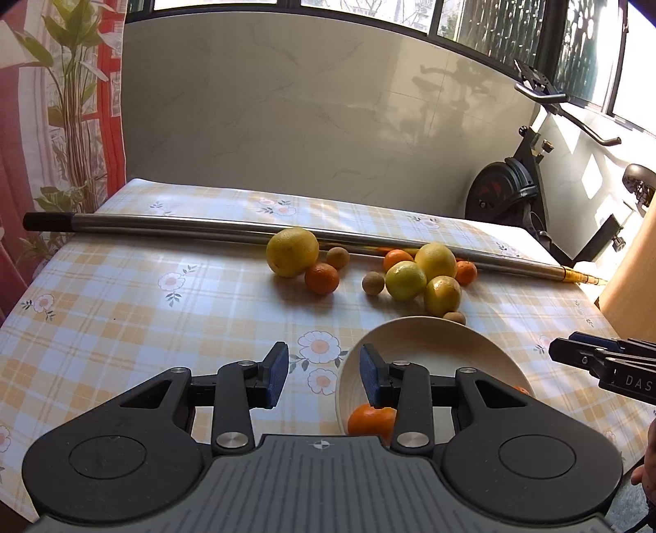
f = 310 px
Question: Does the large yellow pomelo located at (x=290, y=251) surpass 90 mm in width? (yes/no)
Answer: No.

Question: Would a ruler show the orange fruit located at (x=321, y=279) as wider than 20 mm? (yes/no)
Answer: Yes.

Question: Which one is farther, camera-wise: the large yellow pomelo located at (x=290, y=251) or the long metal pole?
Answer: The long metal pole is the farther one.

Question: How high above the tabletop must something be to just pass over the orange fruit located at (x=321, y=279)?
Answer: Its top is 30 mm up.

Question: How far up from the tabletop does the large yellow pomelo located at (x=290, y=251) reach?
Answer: Its top is 52 mm up.

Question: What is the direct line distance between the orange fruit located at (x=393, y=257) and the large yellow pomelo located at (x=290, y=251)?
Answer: That's roughly 133 mm.

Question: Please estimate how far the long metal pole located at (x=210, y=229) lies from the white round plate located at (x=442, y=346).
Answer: About 309 mm.

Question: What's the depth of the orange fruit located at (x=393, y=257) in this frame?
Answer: The camera is 376 mm from the orange fruit located at (x=393, y=257).

